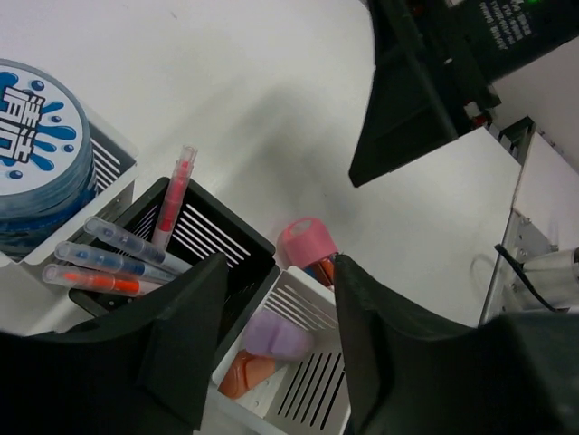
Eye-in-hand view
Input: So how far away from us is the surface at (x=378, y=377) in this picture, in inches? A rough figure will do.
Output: Approx. 3 inches.
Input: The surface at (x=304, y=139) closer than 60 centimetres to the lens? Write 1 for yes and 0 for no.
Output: 1
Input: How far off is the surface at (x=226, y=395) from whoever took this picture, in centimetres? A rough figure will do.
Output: Approx. 19 centimetres.
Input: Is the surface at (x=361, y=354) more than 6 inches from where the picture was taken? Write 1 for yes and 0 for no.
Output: 0
